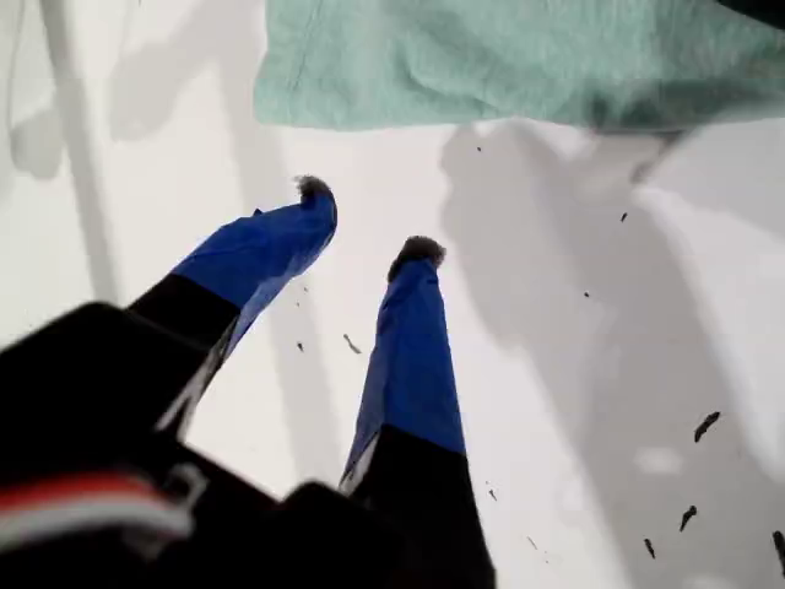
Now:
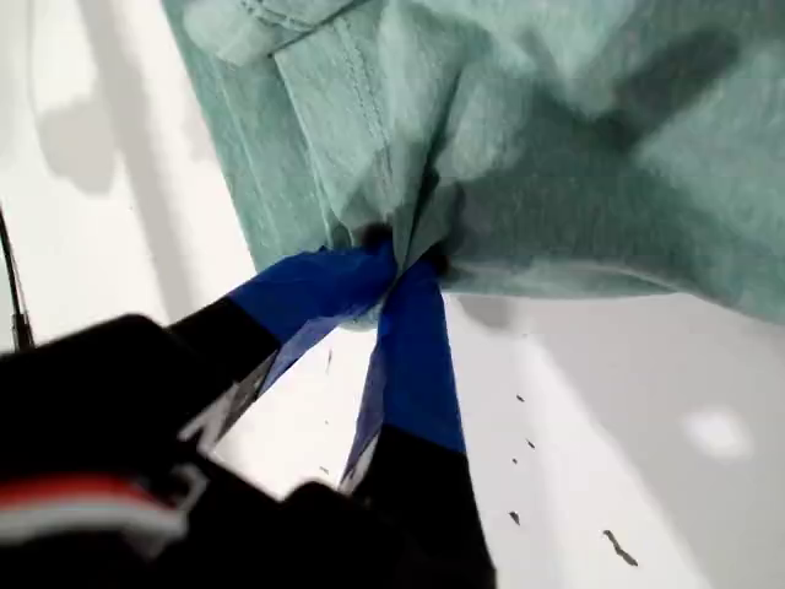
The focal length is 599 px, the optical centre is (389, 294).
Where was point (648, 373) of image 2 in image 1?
[372, 202]
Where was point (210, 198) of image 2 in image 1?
[129, 163]
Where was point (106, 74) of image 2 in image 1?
[61, 86]
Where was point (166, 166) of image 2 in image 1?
[99, 146]
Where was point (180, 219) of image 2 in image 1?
[107, 186]
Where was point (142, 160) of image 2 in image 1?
[82, 146]
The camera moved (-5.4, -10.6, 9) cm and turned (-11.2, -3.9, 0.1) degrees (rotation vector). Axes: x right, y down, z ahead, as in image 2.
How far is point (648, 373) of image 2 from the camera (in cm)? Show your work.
In image 1: (372, 202)
Lens distortion: small
Corrected for the turn = (372, 202) rotated by (11.2, 3.9, -0.1) degrees = (413, 77)
Parallax in y = 77 - 373 = -296 px
Pixels from centre = 77 - 294 = -217 px
Depth = (focal length * move down - pixels from centre * move ahead) / parallax = (599 * (-10.6) - (-217) * 9) / (-296) = (-6349.4 - (-1953)) / (-296) = -4396.4 / (-296) = 14.9 cm
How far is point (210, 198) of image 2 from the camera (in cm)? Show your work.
In image 1: (129, 163)
Lens distortion: small
Corrected for the turn = (129, 163) rotated by (11.2, 3.9, -0.1) degrees = (161, 39)
Parallax in y = 39 - 198 = -159 px
Pixels from centre = 39 - 294 = -255 px
Depth = (focal length * move down - pixels from centre * move ahead) / parallax = (599 * (-10.6) - (-255) * 9) / (-159) = (-6349.4 - (-2295)) / (-159) = -4054.4 / (-159) = 25.5 cm
